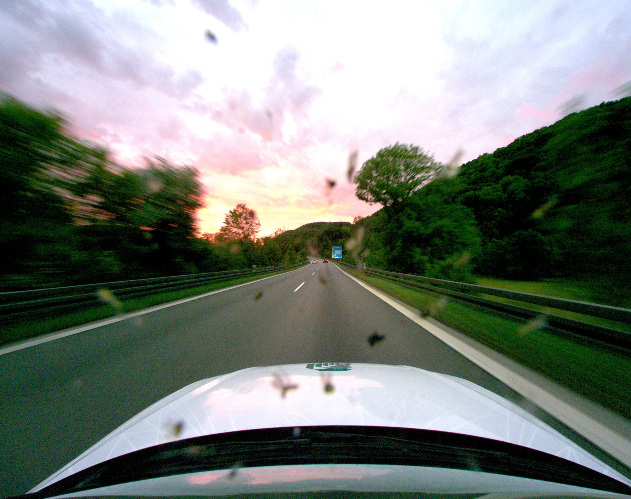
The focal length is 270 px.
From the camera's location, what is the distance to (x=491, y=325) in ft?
16.3

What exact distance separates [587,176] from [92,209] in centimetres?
2295

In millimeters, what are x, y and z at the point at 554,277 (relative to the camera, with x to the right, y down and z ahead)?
(10882, 1255, 12031)

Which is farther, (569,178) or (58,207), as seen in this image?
(58,207)

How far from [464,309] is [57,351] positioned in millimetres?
8057

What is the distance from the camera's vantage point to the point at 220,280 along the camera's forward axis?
17.5 m

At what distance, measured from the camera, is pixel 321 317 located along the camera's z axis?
23.8ft

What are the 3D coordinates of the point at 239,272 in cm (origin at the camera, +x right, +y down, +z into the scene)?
(-667, 206, 2440)

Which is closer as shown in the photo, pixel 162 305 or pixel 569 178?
pixel 162 305

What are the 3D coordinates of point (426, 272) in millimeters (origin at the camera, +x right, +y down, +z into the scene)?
(10314, 2109, 24987)

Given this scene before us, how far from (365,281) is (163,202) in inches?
542

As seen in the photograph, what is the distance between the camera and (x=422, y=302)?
848 centimetres

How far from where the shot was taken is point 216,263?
994 inches

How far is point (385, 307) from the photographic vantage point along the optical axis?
8.72 meters

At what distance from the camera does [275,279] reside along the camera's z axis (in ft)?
76.8

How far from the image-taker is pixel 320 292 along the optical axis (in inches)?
510

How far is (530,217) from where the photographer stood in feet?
37.7

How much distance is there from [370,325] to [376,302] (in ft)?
11.3

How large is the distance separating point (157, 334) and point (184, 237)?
13356 millimetres

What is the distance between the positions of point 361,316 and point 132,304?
7377mm

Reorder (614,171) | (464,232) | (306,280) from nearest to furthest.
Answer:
(614,171) → (306,280) → (464,232)

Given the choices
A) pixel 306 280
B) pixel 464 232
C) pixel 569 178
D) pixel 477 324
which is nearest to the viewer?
pixel 477 324

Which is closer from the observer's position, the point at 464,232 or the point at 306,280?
the point at 306,280
